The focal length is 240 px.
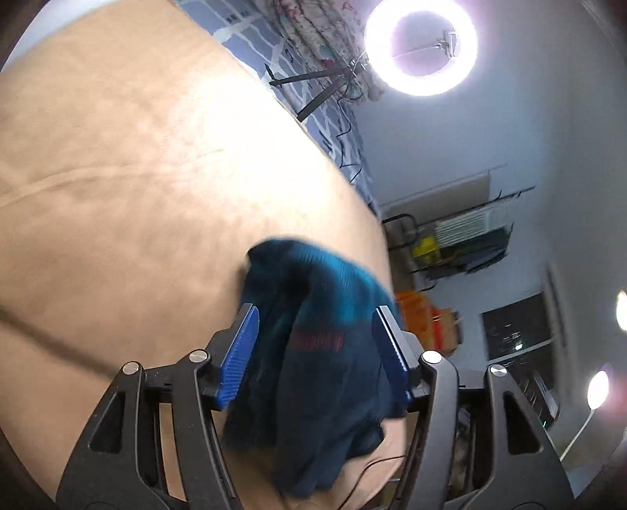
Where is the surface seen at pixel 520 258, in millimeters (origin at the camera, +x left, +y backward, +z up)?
(-3285, -2800, -140)

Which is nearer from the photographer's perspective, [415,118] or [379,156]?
[415,118]

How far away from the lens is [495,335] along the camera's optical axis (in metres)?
2.91

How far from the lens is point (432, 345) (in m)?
1.87

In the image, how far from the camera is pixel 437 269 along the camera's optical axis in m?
2.83

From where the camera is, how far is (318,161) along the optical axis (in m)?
0.50

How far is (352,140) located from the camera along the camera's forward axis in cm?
103.7

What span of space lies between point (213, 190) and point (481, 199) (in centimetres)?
310.2

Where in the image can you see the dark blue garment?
[314,353]

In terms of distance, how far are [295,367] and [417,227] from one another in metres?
2.26

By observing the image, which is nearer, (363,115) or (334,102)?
(334,102)

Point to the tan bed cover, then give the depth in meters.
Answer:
[137,177], 0.151 meters

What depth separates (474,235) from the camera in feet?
7.51

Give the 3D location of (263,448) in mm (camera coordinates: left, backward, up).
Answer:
(42, -146, -164)

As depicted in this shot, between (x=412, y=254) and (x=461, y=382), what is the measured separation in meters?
2.70

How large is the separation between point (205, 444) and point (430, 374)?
72 mm

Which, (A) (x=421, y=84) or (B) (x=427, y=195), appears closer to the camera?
(A) (x=421, y=84)

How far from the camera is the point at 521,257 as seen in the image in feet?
9.17

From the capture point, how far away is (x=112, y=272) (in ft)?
0.40

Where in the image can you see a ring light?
(421, 47)
